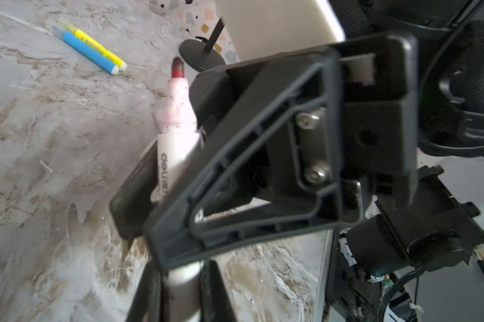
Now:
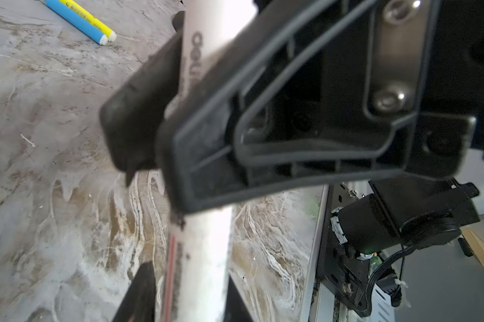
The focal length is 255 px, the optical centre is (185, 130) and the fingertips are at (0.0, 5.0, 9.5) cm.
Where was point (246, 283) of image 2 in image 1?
[254, 305]
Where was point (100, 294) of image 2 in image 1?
[111, 314]
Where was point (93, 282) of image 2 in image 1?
[106, 302]
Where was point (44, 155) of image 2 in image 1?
[61, 179]
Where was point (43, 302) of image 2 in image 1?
[59, 321]
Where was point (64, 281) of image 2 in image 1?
[78, 300]
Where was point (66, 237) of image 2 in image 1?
[80, 258]
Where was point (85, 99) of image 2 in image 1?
[98, 126]
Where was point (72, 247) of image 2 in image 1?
[85, 267]
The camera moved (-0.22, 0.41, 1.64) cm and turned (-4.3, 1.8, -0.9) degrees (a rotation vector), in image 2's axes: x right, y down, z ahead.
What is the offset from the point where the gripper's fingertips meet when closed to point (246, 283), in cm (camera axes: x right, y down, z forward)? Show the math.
In image 1: (254, 305)
Lens distortion: small
With the camera's turn undone = (254, 305) rotated by (4.3, -1.8, 0.9) degrees = (240, 278)
Disparity in x = 240 - 246 = -6 px, too small to triangulate
Estimated depth ≈ 25.8 cm
Right of the camera ≈ 6.2 cm
Down from the camera ≈ 14.4 cm
From the fingertips = (right, down, depth) - fingertips = (6.2, 14.4, 25.8) - (0.0, 5.0, 9.5) = (6.2, 9.4, 16.3) cm
Between the fingers? no
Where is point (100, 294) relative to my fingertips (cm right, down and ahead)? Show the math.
In image 1: (111, 314)
Lens distortion: small
With the camera's turn undone = (111, 314) rotated by (4.3, -1.8, 0.9) degrees = (103, 287)
Disparity in y = 287 - 294 = -7 px, too small to triangulate
Estimated depth ≈ 19.4 cm
Right of the camera ≈ -6.5 cm
Down from the camera ≈ 11.7 cm
From the fingertips = (right, down, depth) - fingertips = (-6.5, 11.7, 19.4) - (0.0, 5.0, 9.5) = (-6.5, 6.7, 9.9) cm
Between the fingers? no
